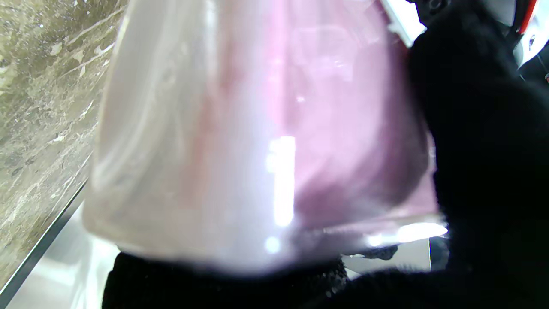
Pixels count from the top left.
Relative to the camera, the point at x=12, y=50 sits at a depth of 16.7 centimeters.
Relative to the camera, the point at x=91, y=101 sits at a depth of 31.3 centimeters.
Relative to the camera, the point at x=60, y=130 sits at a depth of 28.2 centimeters.
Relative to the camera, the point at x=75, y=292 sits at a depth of 45.7 centimeters.
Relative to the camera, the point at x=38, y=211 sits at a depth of 34.4 centimeters.
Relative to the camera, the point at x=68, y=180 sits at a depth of 38.2 centimeters.
